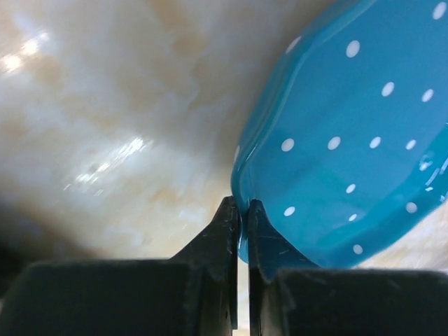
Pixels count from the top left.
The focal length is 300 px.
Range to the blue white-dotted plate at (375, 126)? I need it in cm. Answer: 17.8
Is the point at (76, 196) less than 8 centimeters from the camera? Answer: no
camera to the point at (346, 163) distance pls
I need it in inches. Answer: 7.3
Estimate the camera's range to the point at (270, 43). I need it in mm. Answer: 135
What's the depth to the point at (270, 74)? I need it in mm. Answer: 144
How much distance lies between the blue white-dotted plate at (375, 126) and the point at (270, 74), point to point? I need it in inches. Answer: 3.2
